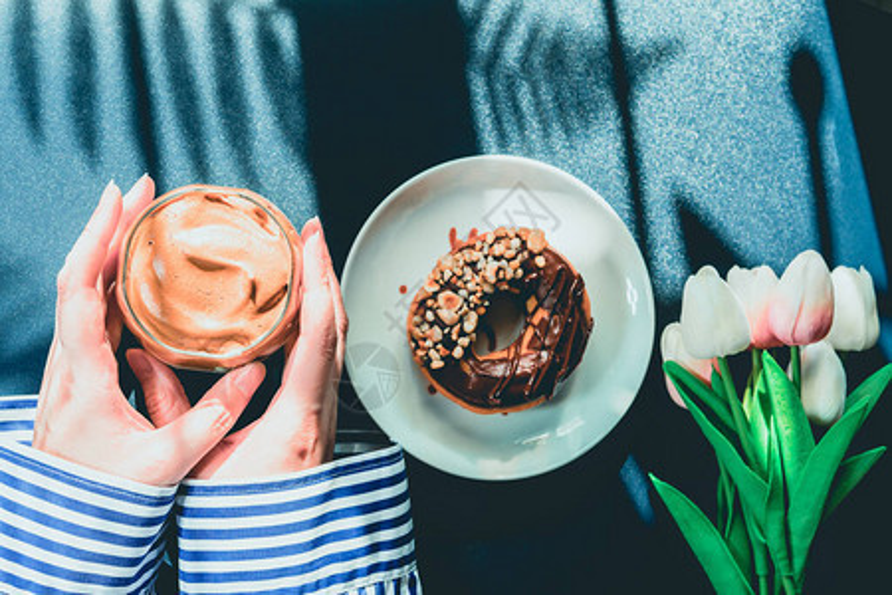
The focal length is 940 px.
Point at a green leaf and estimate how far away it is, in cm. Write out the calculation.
Pixel: (821, 478)
Edge pixels: (793, 570), (859, 399)
Apparent size = sqrt((859 - 793)**2 + (570 - 399)**2) = 183 px
Real size ~ 7.9 cm
Distance from the camera = focal length * real size / apparent size = 940 * 7.9 / 183 = 40.6 cm
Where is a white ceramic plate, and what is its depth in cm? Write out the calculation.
Pixel: (411, 262)
Edge pixels: (454, 163), (538, 473)
Apparent size = sqrt((538 - 454)**2 + (473 - 163)**2) = 321 px
Real size ~ 16.9 cm
Distance from the camera = focal length * real size / apparent size = 940 * 16.9 / 321 = 49.5 cm
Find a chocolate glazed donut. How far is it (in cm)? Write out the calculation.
Pixel: (470, 302)
Edge pixels: (443, 393), (554, 250)
Apparent size = sqrt((554 - 443)**2 + (393 - 250)**2) = 181 px
Real size ~ 9.4 cm
Distance from the camera = focal length * real size / apparent size = 940 * 9.4 / 181 = 48.8 cm
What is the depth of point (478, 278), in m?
0.487
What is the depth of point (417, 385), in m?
0.500
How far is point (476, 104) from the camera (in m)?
0.519
